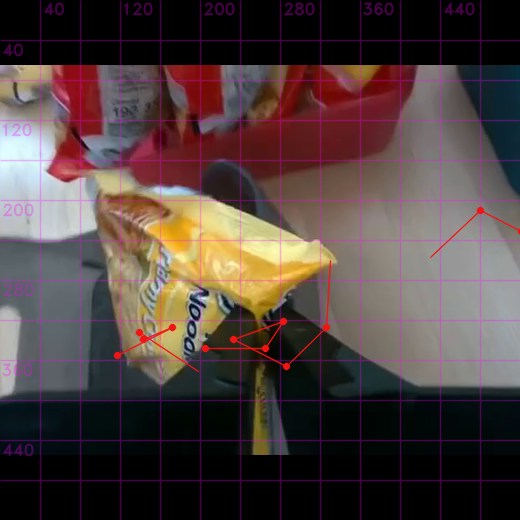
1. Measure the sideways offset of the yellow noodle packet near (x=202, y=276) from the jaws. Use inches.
My estimate is 0.8 inches to the left.
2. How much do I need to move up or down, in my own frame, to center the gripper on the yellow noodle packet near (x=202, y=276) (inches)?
Target offset 0.6 inches up.
